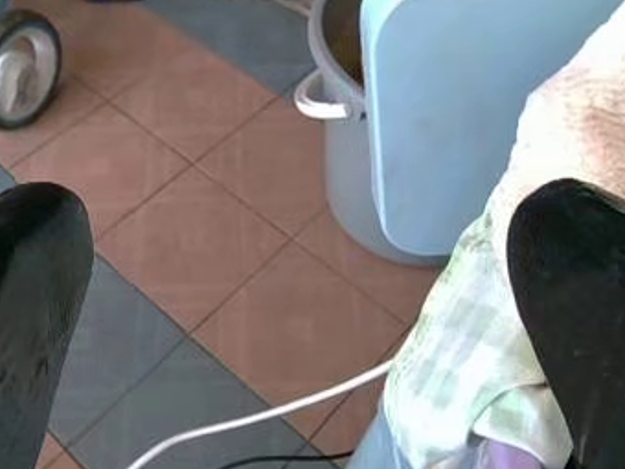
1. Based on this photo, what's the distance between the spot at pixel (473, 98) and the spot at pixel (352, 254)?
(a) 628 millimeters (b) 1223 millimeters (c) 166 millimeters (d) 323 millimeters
(a) 628 millimeters
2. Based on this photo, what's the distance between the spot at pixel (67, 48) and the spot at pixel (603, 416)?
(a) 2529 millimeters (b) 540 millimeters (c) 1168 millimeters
(c) 1168 millimeters
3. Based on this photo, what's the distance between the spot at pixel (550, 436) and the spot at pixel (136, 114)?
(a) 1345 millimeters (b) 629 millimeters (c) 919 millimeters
(c) 919 millimeters
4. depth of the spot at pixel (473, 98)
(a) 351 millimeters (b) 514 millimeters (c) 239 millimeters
(a) 351 millimeters
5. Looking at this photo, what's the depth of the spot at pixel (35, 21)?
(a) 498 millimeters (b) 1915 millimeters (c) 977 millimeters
(c) 977 millimeters
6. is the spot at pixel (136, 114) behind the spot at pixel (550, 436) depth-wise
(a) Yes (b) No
(a) Yes
